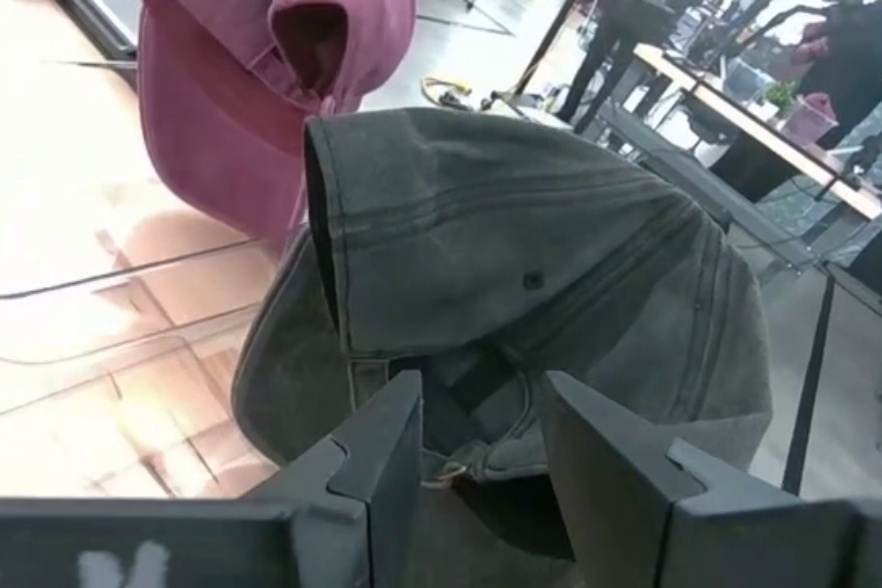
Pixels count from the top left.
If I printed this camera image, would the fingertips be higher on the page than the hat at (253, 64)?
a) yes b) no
b
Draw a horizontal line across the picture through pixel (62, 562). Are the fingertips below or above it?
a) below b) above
b
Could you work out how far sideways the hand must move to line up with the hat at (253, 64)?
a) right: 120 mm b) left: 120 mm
b
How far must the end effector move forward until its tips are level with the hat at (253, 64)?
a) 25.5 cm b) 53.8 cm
a
